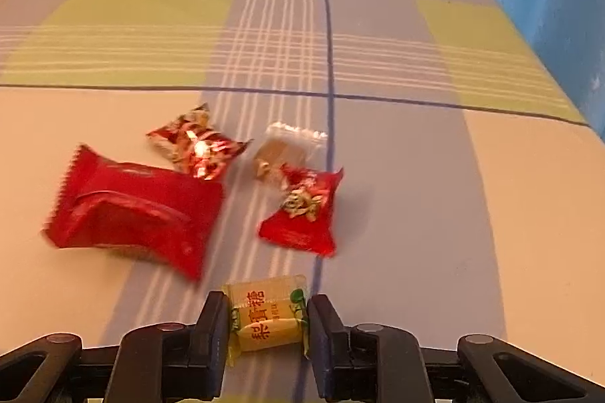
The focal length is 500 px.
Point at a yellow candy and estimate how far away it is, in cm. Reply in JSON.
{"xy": [265, 318], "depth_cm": 13.8}
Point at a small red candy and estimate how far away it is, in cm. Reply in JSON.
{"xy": [303, 215], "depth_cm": 19.6}
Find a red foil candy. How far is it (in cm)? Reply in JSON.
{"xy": [198, 148], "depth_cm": 22.3}
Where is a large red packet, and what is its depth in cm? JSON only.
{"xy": [134, 215], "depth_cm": 17.8}
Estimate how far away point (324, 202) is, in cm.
19.6
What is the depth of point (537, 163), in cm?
23.8
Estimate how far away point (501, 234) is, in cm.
20.4
